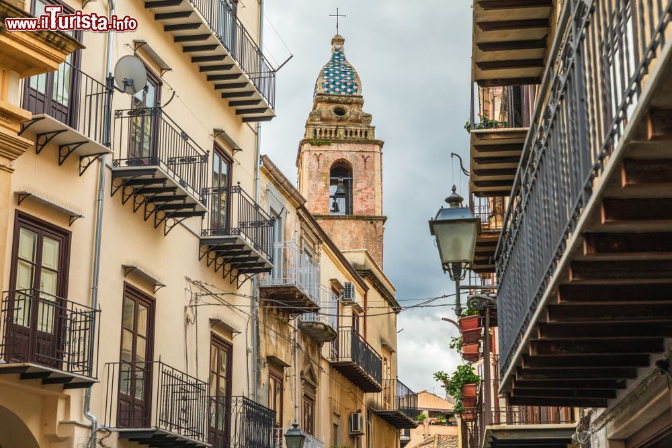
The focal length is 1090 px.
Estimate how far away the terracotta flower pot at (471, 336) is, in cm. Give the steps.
Endpoints: (461, 336), (481, 336)
True size ~ 32.5 cm
Apparent size = 481 - 461 = 20 px
Distance = focal length * true size / apparent size = 1090 * 32.5 / 20 = 1771.2 cm
